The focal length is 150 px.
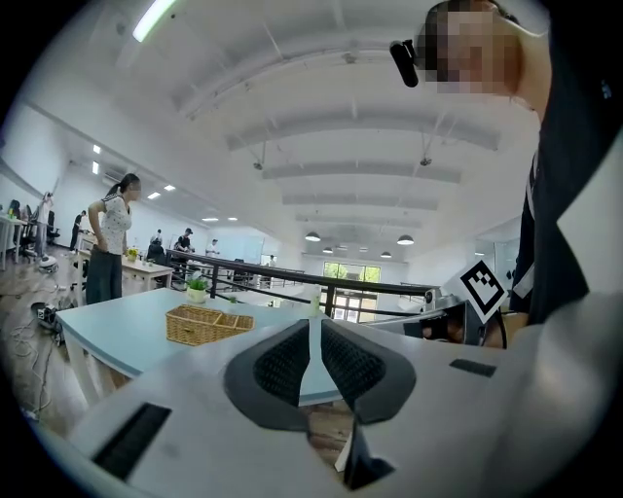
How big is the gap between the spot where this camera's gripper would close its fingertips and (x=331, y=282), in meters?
1.128

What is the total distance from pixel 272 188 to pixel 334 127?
3.096 metres

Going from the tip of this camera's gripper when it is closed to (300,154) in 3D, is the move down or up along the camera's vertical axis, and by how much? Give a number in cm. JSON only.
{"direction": "up", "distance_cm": 233.5}

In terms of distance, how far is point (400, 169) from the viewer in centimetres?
309.3

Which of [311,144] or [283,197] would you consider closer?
[311,144]

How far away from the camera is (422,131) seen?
1.805 metres

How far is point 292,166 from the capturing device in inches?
146.25

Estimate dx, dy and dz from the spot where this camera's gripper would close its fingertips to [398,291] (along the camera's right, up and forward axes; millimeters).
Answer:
(675, -294, 965)

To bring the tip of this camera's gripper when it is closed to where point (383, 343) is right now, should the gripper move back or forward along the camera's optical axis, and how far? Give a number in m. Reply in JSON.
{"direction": "back", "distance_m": 0.041}

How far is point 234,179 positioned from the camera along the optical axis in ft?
10.541

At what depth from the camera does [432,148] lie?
7.125 ft

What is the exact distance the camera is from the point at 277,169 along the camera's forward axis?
12.723ft

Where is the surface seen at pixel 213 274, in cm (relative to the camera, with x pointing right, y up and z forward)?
(-122.2, -32.2, 158.3)

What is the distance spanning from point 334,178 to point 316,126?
5.852 feet

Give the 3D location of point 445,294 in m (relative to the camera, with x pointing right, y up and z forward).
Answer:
(0.167, -0.059, 0.147)

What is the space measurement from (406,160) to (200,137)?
443.0 cm

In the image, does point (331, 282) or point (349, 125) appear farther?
point (349, 125)

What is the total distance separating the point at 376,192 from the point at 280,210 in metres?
3.497

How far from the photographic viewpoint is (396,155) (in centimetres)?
270.1

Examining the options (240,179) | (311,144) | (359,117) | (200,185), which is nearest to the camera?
(359,117)

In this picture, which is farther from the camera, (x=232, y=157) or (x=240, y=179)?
(x=240, y=179)

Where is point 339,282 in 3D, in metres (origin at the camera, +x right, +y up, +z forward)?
(0.208, -0.283, 1.193)

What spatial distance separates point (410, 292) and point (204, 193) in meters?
3.719

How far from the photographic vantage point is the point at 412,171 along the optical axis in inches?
119.17

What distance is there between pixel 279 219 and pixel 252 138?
324.6cm

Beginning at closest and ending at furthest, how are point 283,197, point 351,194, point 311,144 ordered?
point 311,144 < point 351,194 < point 283,197

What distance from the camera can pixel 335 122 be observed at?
211.2 cm
